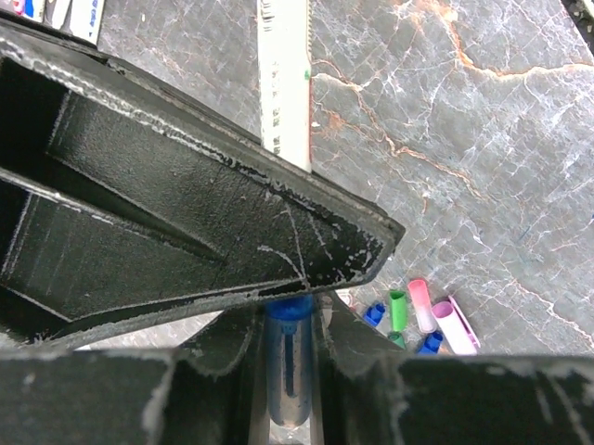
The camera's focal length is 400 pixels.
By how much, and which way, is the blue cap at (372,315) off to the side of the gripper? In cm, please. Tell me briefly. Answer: That's 2.0 centimetres to the right.
